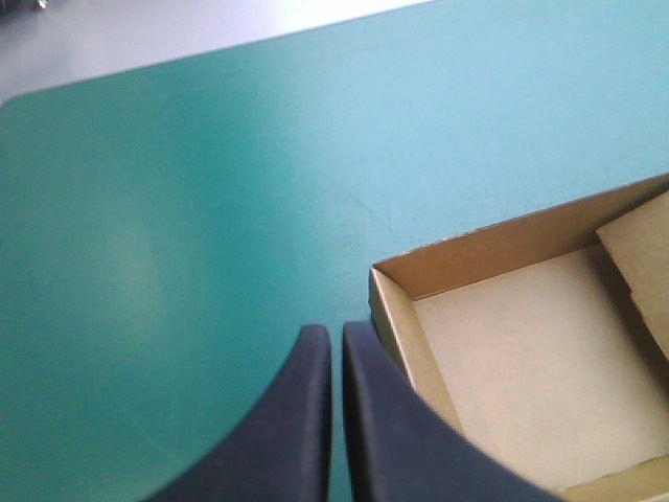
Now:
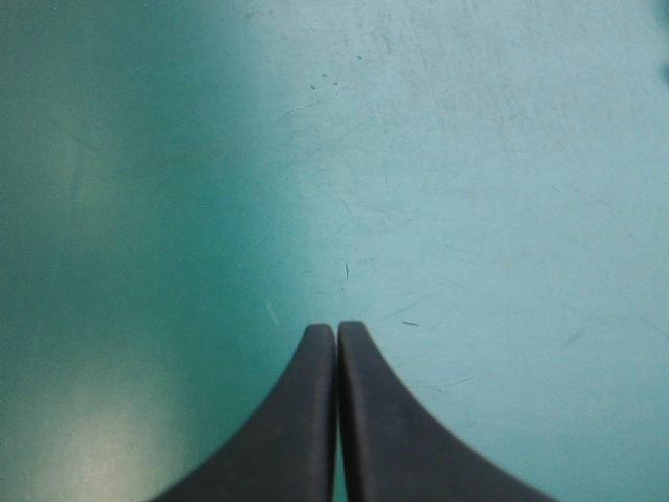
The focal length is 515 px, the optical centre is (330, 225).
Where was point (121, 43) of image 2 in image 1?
[183, 361]
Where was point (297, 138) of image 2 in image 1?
hidden
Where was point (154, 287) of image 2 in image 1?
out of view
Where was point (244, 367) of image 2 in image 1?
out of view
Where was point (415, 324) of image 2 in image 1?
out of view
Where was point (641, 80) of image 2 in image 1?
[612, 382]
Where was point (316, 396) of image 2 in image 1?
on the gripper
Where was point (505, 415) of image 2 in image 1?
out of view
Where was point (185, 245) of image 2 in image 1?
out of view
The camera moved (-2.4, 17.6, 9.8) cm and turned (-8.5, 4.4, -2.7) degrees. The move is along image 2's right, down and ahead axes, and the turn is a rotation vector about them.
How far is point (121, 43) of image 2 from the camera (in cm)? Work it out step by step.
Match in image 1: (183, 361)
Lens distortion: small
Corrected for the turn = (183, 361) rotated by (8.5, -4.4, 2.7) degrees = (139, 276)
Shift in y = 276 - 43 = 233 px
Pixels from centre = 276 - 225 = 51 px
Depth = (focal length * move down - pixels from centre * move ahead) / shift = (515 * 17.6 - 51 * 9.8) / 233 = (9064 - 499.8) / 233 = 8564.2 / 233 = 36.8 cm
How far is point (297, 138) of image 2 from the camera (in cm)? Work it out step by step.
Match in image 1: hidden, so can't triangulate
Estimated depth ≈ 35.3 cm
